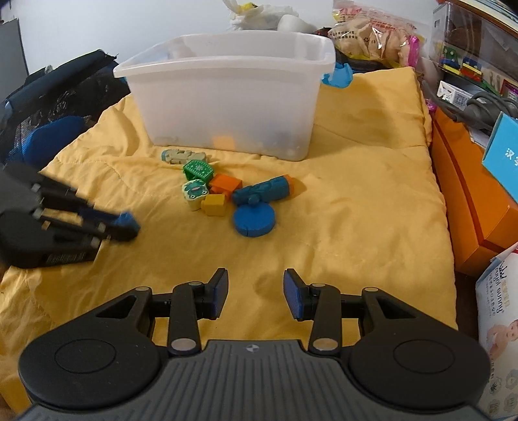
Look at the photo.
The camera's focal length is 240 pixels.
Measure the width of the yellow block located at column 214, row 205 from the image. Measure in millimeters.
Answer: Something like 25 millimeters.
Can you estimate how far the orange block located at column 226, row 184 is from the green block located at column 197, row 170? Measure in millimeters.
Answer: Looks like 36 millimeters.
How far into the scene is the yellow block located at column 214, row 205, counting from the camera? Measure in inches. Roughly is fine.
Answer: Estimated at 9 inches.
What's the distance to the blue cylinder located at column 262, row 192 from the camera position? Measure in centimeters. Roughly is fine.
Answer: 23 centimeters or so.
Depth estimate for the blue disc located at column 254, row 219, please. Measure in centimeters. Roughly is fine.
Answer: About 22 centimeters.
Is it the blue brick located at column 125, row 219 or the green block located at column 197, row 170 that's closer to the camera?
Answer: The blue brick.
